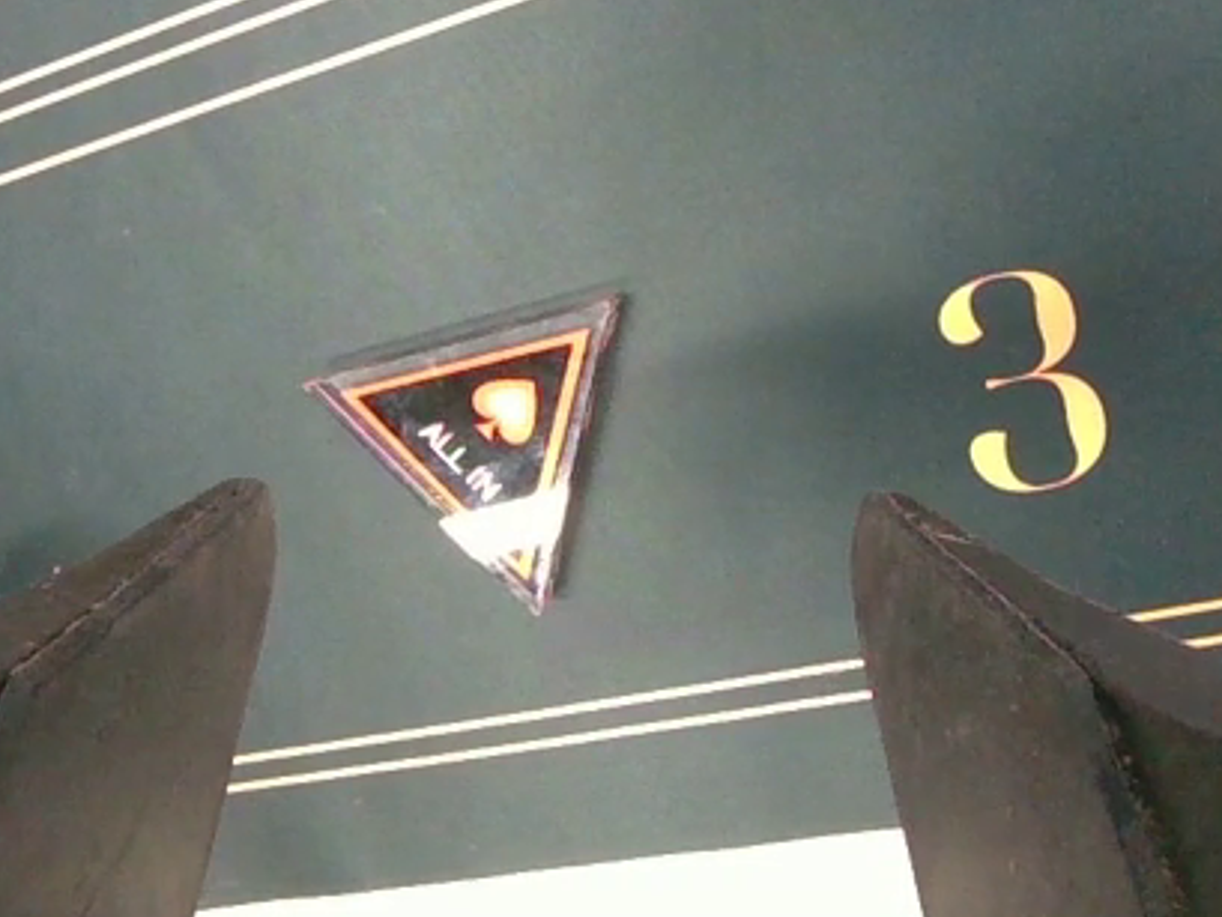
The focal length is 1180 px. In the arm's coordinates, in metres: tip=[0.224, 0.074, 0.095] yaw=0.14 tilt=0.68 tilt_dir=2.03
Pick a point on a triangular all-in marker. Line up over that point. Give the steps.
Triangular all-in marker: pixel (485, 428)
Going straight down, the gripper lands at: (683, 351)
Gap right in the image ≈ -0.041 m
Gap up in the image ≈ -0.017 m
Image right, in the arm's axes = (cos(yaw), sin(yaw)) = (cos(0.14), sin(0.14)) = (0.990, 0.140)
Image up, in the arm's axes = (-sin(yaw), cos(yaw)) = (-0.140, 0.990)
Move = gap right × image right + gap up × image up = -0.041 × (0.990, 0.140) + (-0.017) × (-0.140, 0.990) = (-0.038, -0.023) m
Target = tip + move = (0.224, 0.074) + (-0.038, -0.023) = (0.186, 0.051) m
Length of the move = √((-0.038)² + (-0.023)²) = 0.044 m
Already lined up (within 0.02 m)? 0.044 ≥ 0.02, so no
